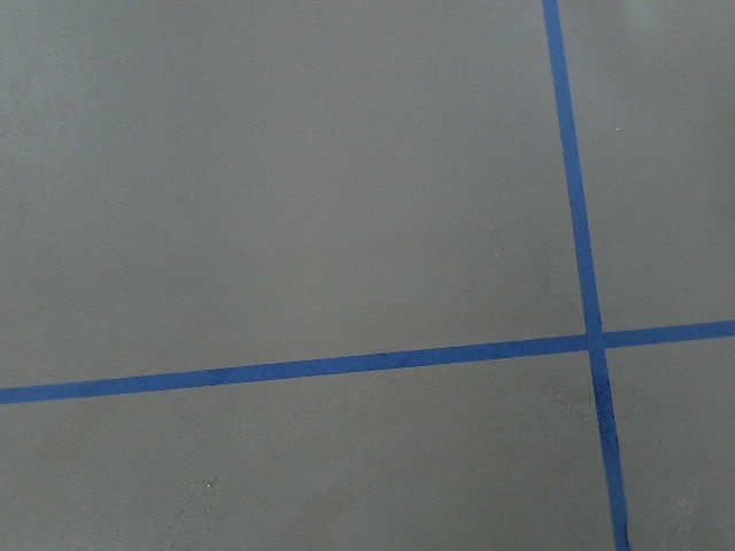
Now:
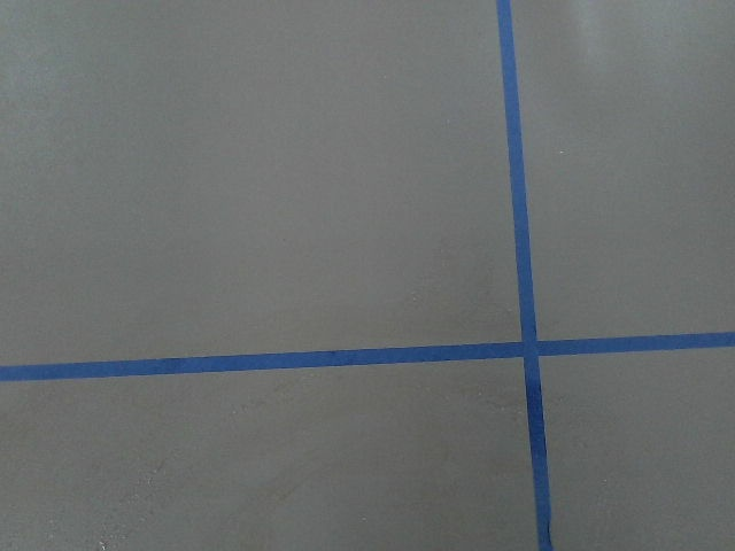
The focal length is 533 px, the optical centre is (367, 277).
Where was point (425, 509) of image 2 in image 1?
[492, 515]
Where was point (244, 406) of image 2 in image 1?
[296, 416]
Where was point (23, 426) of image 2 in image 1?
[72, 445]
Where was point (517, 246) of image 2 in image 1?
[575, 232]
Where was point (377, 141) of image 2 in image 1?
[419, 130]
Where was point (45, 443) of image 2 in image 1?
[95, 462]
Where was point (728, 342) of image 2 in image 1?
out of view
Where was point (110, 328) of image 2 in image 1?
[154, 341]
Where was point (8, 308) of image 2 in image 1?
[49, 325]
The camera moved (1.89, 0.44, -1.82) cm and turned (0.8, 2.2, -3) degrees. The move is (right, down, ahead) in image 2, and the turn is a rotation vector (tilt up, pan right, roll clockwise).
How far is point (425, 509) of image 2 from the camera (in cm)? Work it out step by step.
In image 1: (492, 515)
Lens distortion: small
Without the rotation = (492, 515) rotated by (-0.8, -2.2, 3) degrees = (459, 528)
Disparity in x = 459 - 425 = 34 px
Pixels from centre = 459 - 367 = 92 px
Depth = (focal length * move right - pixels from centre * move ahead) / disparity = (533 * 1.89 - 92 * (-1.82)) / 34 = (1007.37 - (-167.44)) / 34 = 1174.81 / 34 = 34.6 cm
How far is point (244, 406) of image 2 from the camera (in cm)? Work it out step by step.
In image 1: (296, 416)
Lens distortion: small
Without the rotation = (296, 416) rotated by (-0.8, -2.2, 3) degrees = (267, 420)
Disparity in x = 267 - 244 = 23 px
Pixels from centre = 267 - 367 = -100 px
Depth = (focal length * move right - pixels from centre * move ahead) / disparity = (533 * 1.89 - (-100) * (-1.82)) / 23 = (1007.37 - 182) / 23 = 825.37 / 23 = 35.9 cm
